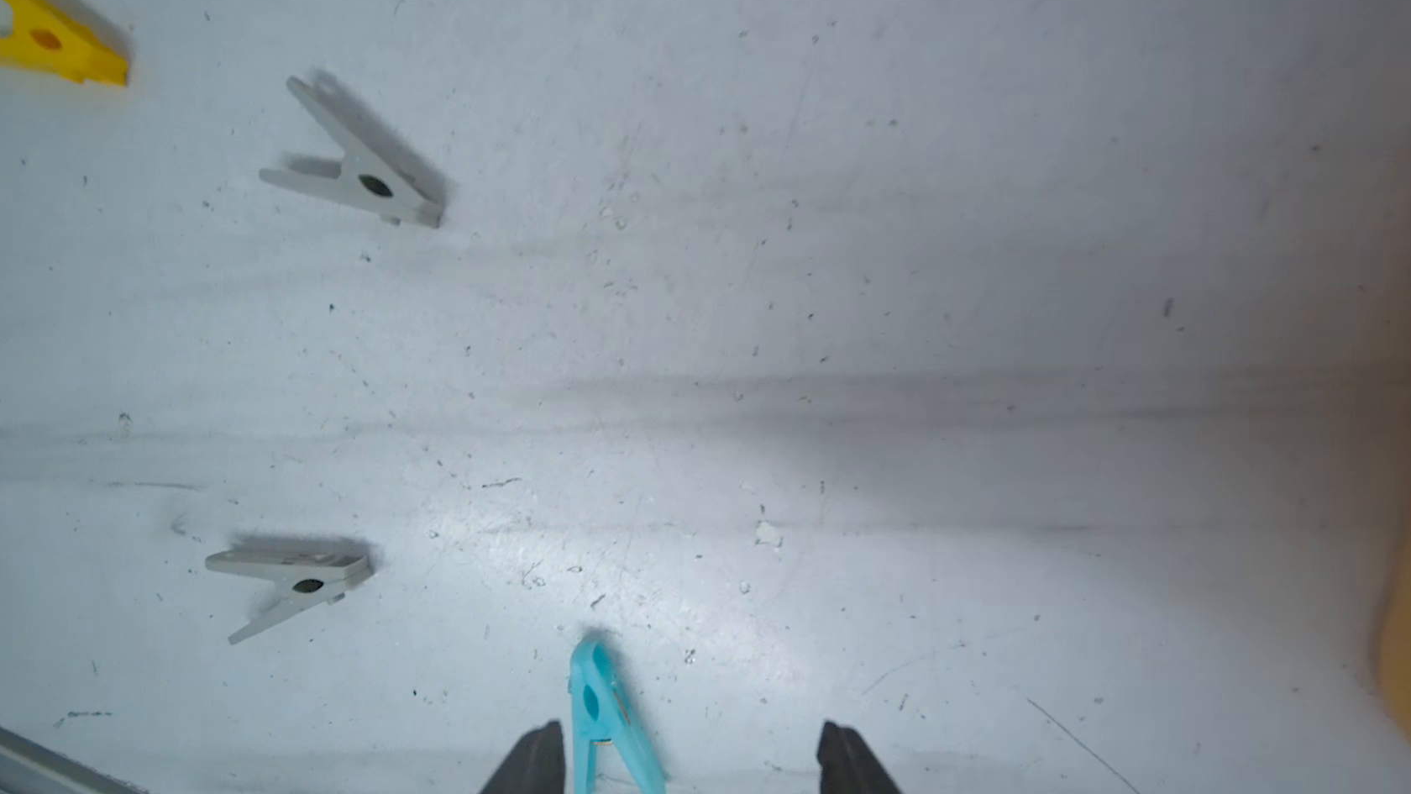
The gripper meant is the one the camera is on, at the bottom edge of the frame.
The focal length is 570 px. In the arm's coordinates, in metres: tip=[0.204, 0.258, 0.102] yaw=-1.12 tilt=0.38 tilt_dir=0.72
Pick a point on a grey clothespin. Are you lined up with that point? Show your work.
Grey clothespin: pixel (367, 183)
Spot straight below the gripper: (726, 572)
Error right in the picture ≈ -0.111 m
Error up in the picture ≈ 0.115 m
Picture right, in the arm's axes = (cos(yaw), sin(yaw)) = (cos(-1.12), sin(-1.12)) = (0.436, -0.900)
Picture up, in the arm's axes = (-sin(yaw), cos(yaw)) = (0.900, 0.436)
Move = error right × picture right + error up × picture up = -0.111 × (0.436, -0.900) + 0.115 × (0.900, 0.436) = (0.055, 0.150) m
Target = tip + move = (0.204, 0.258) + (0.055, 0.150) = (0.259, 0.408) m
Distance to move = √(0.055² + 0.150²) = 0.160 m
Lined up (within 0.02 m)? 0.160 ≥ 0.02, so no
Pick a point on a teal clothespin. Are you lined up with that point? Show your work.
Teal clothespin: pixel (602, 719)
Spot straight below the gripper: (726, 572)
Error right in the picture ≈ -0.040 m
Error up in the picture ≈ -0.045 m
Picture right, in the arm's axes = (cos(yaw), sin(yaw)) = (cos(-1.12), sin(-1.12)) = (0.436, -0.900)
Picture up, in the arm's axes = (-sin(yaw), cos(yaw)) = (0.900, 0.436)
Move = error right × picture right + error up × picture up = -0.040 × (0.436, -0.900) + (-0.045) × (0.900, 0.436) = (-0.058, 0.016) m
Target = tip + move = (0.204, 0.258) + (-0.058, 0.016) = (0.146, 0.274) m
Distance to move = √((-0.058)² + 0.016²) = 0.060 m
Lined up (within 0.02 m)? 0.060 ≥ 0.02, so no
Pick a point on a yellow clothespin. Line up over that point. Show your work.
Yellow clothespin: pixel (48, 44)
Spot straight below the gripper: (726, 572)
Error right in the picture ≈ -0.214 m
Error up in the picture ≈ 0.156 m
Picture right, in the arm's axes = (cos(yaw), sin(yaw)) = (cos(-1.12), sin(-1.12)) = (0.436, -0.900)
Picture up, in the arm's axes = (-sin(yaw), cos(yaw)) = (0.900, 0.436)
Move = error right × picture right + error up × picture up = -0.214 × (0.436, -0.900) + 0.156 × (0.900, 0.436) = (0.047, 0.261) m
Target = tip + move = (0.204, 0.258) + (0.047, 0.261) = (0.251, 0.519) m
Distance to move = √(0.047² + 0.261²) = 0.265 m
Lined up to begin with (within 0.02 m)? 0.265 ≥ 0.02, so no
